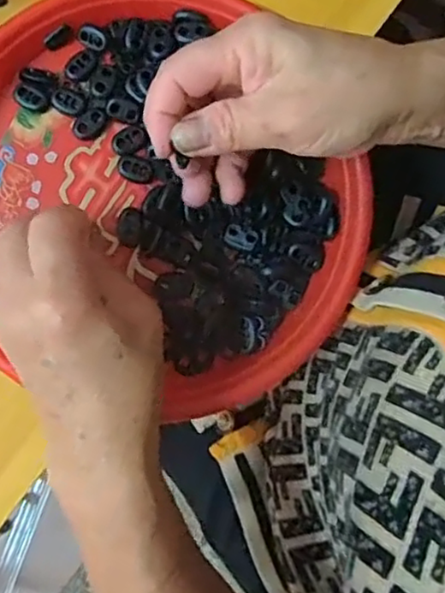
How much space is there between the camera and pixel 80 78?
34.1cm

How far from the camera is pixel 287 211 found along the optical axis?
0.351m

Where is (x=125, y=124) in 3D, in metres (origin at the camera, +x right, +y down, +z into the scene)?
(-0.056, -0.099, 0.344)

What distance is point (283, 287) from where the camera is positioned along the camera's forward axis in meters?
0.356

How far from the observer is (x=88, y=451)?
0.868ft

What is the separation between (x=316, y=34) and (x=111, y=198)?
150 mm

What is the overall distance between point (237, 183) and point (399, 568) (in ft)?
0.543

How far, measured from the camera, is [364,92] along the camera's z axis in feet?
0.823

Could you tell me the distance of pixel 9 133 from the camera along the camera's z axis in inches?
13.33

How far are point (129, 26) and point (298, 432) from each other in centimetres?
25.7

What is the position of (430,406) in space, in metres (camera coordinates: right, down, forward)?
(0.073, 0.037, 0.248)

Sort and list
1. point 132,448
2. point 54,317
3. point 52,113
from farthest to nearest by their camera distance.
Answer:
1. point 52,113
2. point 132,448
3. point 54,317

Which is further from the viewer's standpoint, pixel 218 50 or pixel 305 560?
pixel 305 560

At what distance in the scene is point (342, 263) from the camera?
1.141 feet

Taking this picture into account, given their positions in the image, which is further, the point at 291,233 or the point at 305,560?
the point at 305,560

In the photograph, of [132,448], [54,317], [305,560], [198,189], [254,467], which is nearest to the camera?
[54,317]

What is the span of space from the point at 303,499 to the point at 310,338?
0.328 ft

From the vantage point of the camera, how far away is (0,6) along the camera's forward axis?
34.1 centimetres

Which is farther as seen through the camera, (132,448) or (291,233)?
(291,233)

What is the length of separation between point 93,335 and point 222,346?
0.118m

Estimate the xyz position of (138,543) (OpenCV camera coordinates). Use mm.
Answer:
(-36, 97, 270)

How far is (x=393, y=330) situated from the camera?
0.283 m

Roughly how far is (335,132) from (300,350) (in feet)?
0.427
